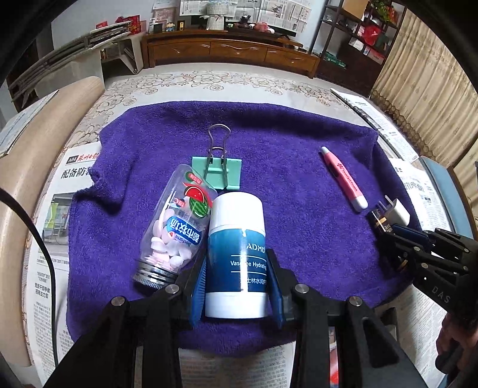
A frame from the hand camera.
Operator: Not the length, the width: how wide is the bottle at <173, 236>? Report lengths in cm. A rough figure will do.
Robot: 3 cm
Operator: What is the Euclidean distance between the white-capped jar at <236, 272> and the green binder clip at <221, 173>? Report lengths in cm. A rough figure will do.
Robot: 9 cm
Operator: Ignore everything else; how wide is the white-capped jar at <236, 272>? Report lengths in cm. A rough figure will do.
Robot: 3 cm
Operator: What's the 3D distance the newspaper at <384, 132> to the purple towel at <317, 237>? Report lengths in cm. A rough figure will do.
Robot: 37 cm
